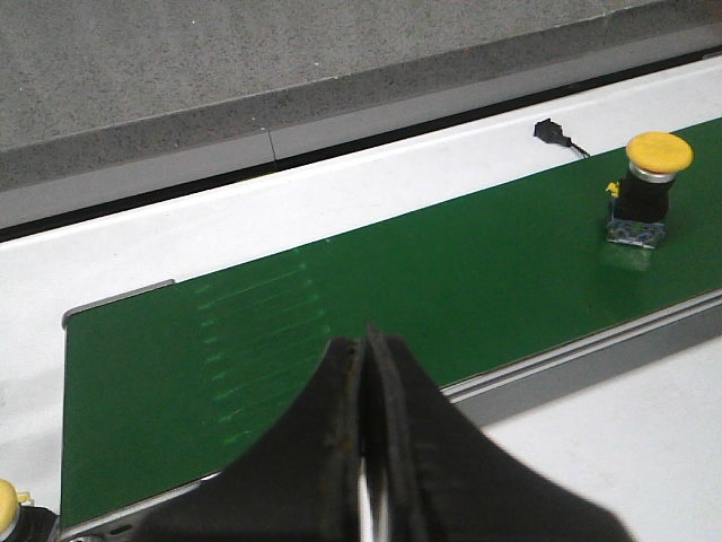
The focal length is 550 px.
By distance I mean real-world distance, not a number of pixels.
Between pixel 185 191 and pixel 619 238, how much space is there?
0.41 metres

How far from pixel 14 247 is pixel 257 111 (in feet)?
0.89

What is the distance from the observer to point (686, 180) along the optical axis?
0.43 metres

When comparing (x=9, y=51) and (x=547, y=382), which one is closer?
(x=547, y=382)

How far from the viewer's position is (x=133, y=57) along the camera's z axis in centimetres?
58.7

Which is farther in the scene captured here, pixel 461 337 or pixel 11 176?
pixel 11 176

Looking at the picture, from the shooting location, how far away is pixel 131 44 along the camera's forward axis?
23.86 inches

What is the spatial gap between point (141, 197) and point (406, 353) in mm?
523

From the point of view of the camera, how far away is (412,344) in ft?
1.15

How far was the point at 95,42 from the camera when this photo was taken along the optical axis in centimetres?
61.7

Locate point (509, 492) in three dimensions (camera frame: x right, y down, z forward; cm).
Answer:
(1.7, 2.8, 6.3)

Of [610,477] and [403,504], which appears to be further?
[610,477]

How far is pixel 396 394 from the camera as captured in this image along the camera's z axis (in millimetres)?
91

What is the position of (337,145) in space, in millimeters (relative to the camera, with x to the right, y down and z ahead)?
(-26, -110, 601)

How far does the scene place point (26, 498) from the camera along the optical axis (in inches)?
13.14

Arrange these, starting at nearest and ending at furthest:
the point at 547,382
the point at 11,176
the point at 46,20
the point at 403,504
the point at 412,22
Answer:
the point at 403,504
the point at 547,382
the point at 11,176
the point at 412,22
the point at 46,20

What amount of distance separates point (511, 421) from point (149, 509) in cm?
23.3

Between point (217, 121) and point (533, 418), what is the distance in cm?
37.5

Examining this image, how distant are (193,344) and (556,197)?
0.29 meters

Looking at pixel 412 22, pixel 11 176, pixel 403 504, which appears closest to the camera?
pixel 403 504

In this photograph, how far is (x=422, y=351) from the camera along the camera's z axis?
34.6 centimetres

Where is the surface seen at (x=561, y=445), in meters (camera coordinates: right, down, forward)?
(0.132, 0.132, 0.369)

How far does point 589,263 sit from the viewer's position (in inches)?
15.06
